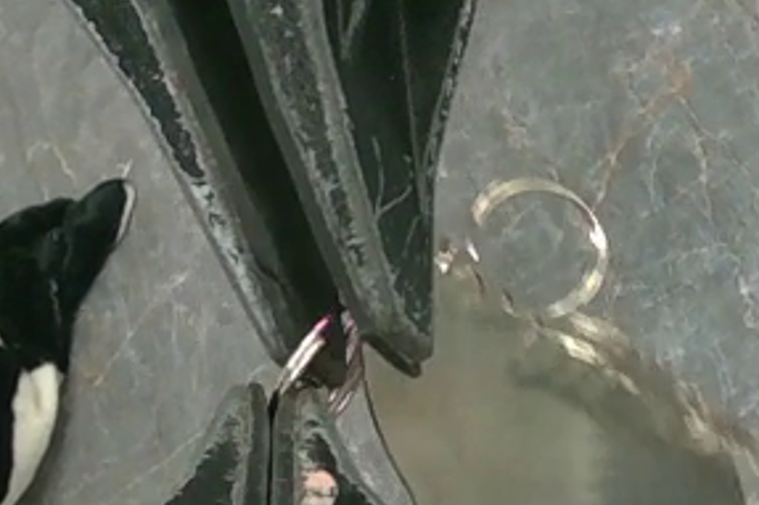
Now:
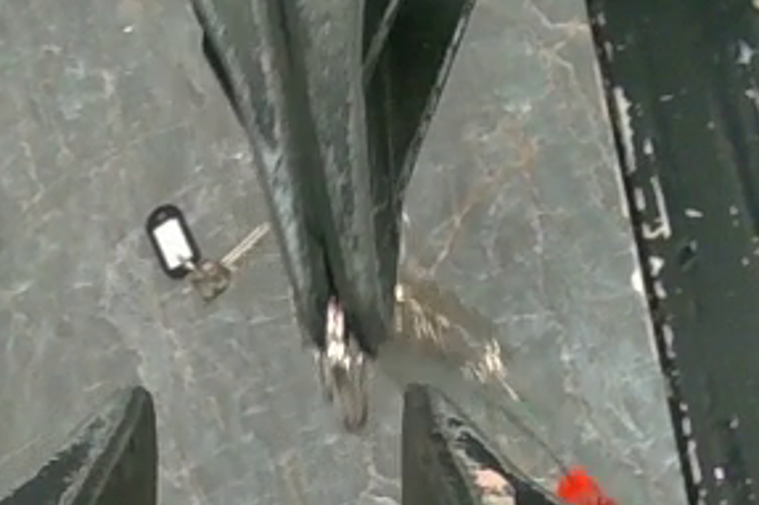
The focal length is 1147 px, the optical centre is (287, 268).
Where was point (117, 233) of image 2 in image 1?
hidden
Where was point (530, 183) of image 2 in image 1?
[687, 109]
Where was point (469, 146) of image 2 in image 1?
[617, 79]
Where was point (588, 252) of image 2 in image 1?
[758, 175]
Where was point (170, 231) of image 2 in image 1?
hidden
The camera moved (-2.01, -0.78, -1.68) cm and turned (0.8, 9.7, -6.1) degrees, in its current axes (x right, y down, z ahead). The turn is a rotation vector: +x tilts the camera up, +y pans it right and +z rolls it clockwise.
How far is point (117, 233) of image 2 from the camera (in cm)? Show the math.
Same point in image 1: hidden, so can't triangulate
Depth by eye ≈ 63.3 cm
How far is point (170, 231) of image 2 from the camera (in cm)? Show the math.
Same point in image 1: hidden, so can't triangulate
Depth by eye ≈ 60.9 cm
